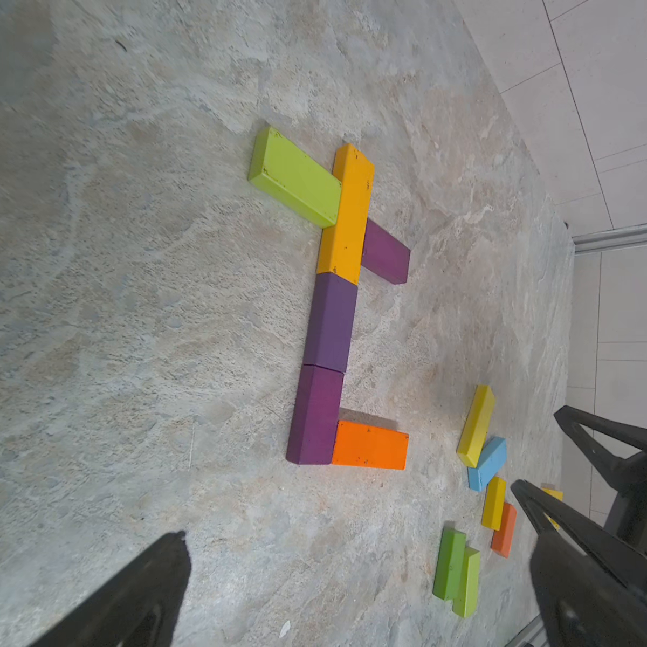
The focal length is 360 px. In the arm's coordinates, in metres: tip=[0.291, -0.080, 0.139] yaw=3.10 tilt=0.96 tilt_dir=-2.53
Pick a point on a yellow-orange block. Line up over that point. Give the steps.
Yellow-orange block: pixel (497, 486)
Where the gripper would land: (169, 460)
Offset right in the image ≈ 0.382 m
Offset up in the image ≈ -0.100 m
Image right, in the arm's axes = (cos(yaw), sin(yaw)) = (cos(3.10), sin(3.10)) = (-0.999, 0.042)
Image up, in the arm's axes = (-sin(yaw), cos(yaw)) = (-0.042, -0.999)
Move = offset right * image right + offset up * image up = 0.382 * (-0.999, 0.042) + (-0.100) * (-0.042, -0.999) = (-0.377, 0.116) m
Goal = tip + move = (0.291, -0.080) + (-0.377, 0.116) = (-0.086, 0.036) m
Length of the move = sqrt((-0.377)^2 + 0.116^2) = 0.394 m
Lined up before the move (within 0.02 m)? 0.394 >= 0.02, so no
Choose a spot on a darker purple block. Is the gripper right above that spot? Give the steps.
Darker purple block: pixel (328, 340)
Where the gripper would land: (169, 460)
Offset right in the image ≈ 0.092 m
Offset up in the image ≈ 0.058 m
Image right, in the arm's axes = (cos(yaw), sin(yaw)) = (cos(3.10), sin(3.10)) = (-0.999, 0.042)
Image up, in the arm's axes = (-sin(yaw), cos(yaw)) = (-0.042, -0.999)
Move = offset right * image right + offset up * image up = 0.092 * (-0.999, 0.042) + 0.058 * (-0.042, -0.999) = (-0.094, -0.054) m
Goal = tip + move = (0.291, -0.080) + (-0.094, -0.054) = (0.197, -0.134) m
Length of the move = sqrt((-0.094)^2 + (-0.054)^2) = 0.108 m
Lined up (within 0.02 m)? 0.108 >= 0.02, so no
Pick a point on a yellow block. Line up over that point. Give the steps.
Yellow block: pixel (353, 169)
Where the gripper would land: (169, 460)
Offset right in the image ≈ 0.110 m
Offset up in the image ≈ 0.173 m
Image right, in the arm's axes = (cos(yaw), sin(yaw)) = (cos(3.10), sin(3.10)) = (-0.999, 0.042)
Image up, in the arm's axes = (-sin(yaw), cos(yaw)) = (-0.042, -0.999)
Move = offset right * image right + offset up * image up = 0.110 * (-0.999, 0.042) + 0.173 * (-0.042, -0.999) = (-0.117, -0.168) m
Goal = tip + move = (0.291, -0.080) + (-0.117, -0.168) = (0.174, -0.248) m
Length of the move = sqrt((-0.117)^2 + (-0.168)^2) = 0.205 m
Lined up before the move (within 0.02 m)? 0.205 >= 0.02, so no
